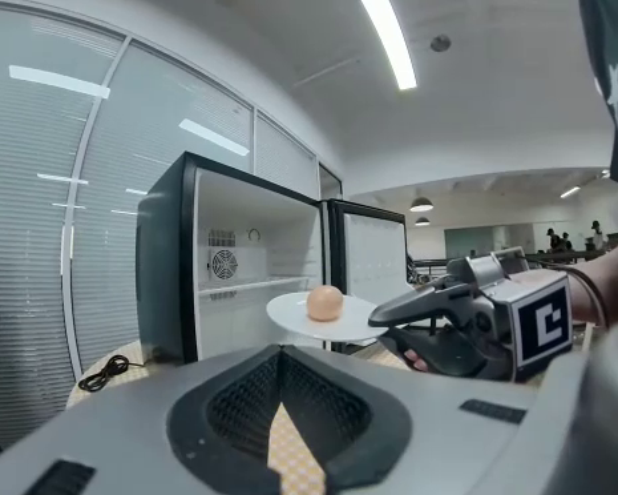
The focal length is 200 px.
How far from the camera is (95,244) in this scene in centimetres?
56.1

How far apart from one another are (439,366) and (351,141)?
3658mm

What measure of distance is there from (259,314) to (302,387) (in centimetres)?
58.9

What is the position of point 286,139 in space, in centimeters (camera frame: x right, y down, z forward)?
(-20.5, -112.1, 192.5)

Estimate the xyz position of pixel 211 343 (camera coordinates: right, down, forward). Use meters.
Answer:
(-0.258, 0.267, 0.475)

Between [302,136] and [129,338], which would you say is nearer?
[129,338]

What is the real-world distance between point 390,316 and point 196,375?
19.3 centimetres

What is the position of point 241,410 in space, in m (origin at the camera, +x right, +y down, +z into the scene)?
(-0.026, 0.070, 0.068)

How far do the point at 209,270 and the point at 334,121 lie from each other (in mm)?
3412

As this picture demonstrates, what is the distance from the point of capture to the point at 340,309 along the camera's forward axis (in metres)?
0.24

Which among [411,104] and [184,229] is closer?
[184,229]

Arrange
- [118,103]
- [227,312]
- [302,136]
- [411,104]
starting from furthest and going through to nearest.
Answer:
1. [411,104]
2. [302,136]
3. [118,103]
4. [227,312]

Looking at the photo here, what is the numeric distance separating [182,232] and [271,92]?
2.18 meters

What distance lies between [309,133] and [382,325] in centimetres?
259.5

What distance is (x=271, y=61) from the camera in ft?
5.83

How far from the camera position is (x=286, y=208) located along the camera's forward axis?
20.41 inches

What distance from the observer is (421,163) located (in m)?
2.77

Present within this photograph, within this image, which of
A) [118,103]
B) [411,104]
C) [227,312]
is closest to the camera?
[227,312]

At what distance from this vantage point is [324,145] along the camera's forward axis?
270.5cm

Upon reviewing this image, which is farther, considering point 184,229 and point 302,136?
point 302,136

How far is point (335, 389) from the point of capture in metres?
0.07

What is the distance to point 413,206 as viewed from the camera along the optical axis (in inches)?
167.97

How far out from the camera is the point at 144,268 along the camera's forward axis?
1.169 ft
